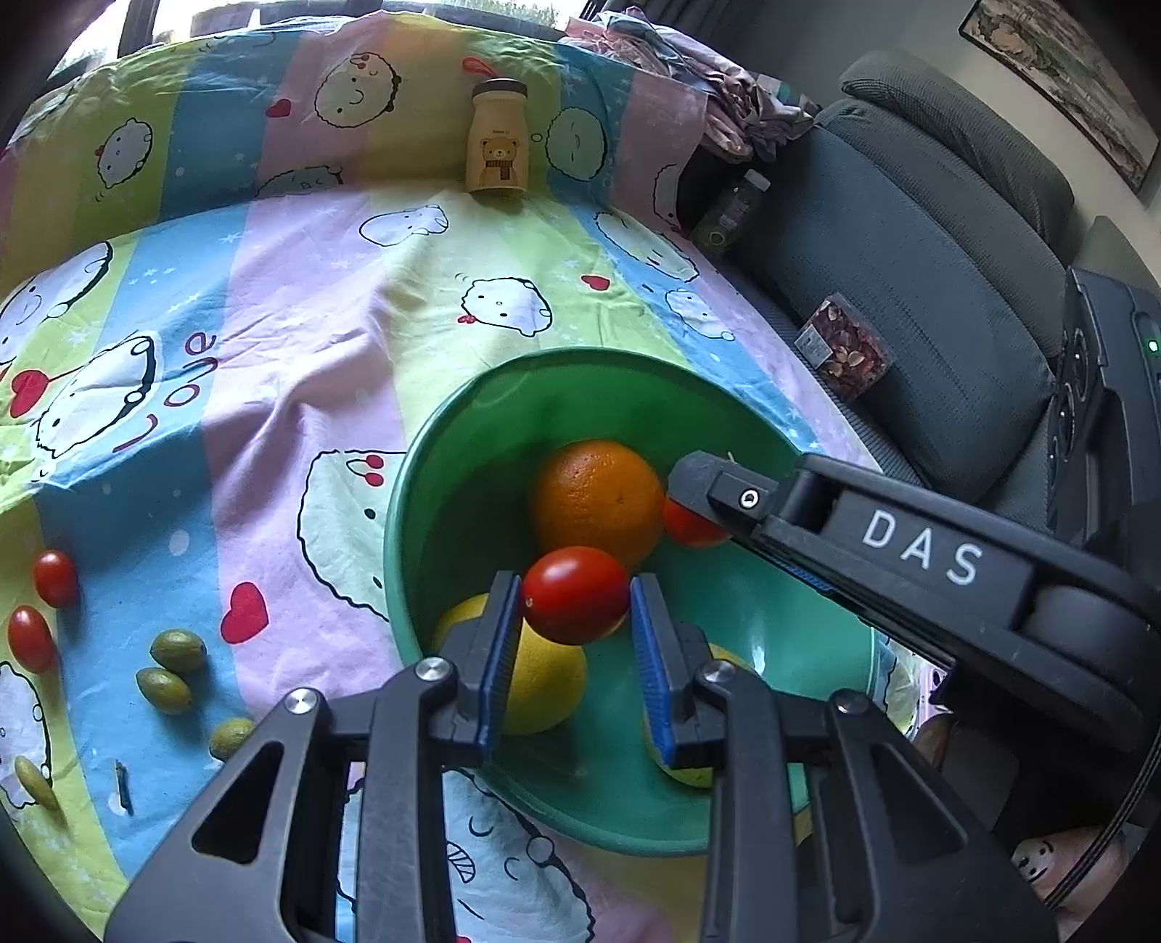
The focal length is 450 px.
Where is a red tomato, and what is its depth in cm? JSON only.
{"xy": [575, 599], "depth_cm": 11.5}
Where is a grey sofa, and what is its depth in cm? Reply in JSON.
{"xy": [908, 240], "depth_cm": 48.1}
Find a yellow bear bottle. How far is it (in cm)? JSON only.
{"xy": [498, 138], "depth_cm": 35.5}
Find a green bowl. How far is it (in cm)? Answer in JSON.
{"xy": [425, 465], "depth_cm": 13.4}
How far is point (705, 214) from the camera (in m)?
0.593
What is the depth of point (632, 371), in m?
0.207
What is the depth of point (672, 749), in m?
0.065
